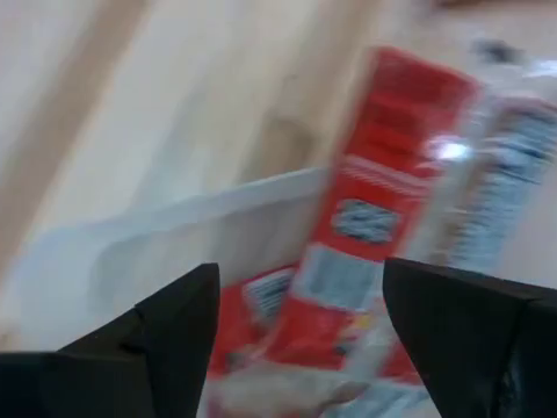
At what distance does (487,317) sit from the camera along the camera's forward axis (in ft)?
0.214

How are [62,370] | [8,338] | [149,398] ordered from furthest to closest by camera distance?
1. [8,338]
2. [149,398]
3. [62,370]

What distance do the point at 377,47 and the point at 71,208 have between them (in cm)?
21.0

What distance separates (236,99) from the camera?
225mm

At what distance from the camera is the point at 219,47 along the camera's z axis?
22.7 centimetres

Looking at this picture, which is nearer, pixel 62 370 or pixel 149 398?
pixel 62 370

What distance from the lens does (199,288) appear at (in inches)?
3.41

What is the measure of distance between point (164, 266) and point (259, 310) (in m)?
0.058

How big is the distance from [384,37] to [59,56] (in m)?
0.199

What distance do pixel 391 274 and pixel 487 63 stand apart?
226mm

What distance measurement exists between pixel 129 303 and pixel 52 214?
0.209 ft

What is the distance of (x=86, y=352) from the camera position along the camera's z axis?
0.059m

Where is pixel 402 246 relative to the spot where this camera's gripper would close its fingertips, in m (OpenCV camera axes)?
(0.061, 0.001, 0.097)

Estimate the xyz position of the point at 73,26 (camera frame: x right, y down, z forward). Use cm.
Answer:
(-12.0, -10.7, 21.4)

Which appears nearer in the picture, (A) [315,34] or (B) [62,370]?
(B) [62,370]

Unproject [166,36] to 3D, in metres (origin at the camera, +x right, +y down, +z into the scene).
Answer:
(-0.067, -0.103, 0.222)

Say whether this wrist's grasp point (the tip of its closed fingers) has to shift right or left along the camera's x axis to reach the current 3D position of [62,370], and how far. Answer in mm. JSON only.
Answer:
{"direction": "left", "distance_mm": 31}

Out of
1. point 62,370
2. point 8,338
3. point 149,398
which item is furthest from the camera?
point 8,338

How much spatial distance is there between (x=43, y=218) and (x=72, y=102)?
0.067 meters

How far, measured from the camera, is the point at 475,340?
0.214 feet

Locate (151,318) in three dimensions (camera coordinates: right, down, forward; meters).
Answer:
(-0.024, 0.021, 0.070)

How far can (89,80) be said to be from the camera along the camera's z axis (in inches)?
8.32

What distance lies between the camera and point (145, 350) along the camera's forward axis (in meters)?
0.061

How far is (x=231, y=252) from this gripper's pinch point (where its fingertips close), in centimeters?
10.9

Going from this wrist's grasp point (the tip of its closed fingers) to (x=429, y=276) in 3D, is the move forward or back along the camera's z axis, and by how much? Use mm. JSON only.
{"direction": "back", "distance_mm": 26}

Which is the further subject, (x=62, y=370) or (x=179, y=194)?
(x=179, y=194)

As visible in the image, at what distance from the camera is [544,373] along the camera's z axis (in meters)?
0.051
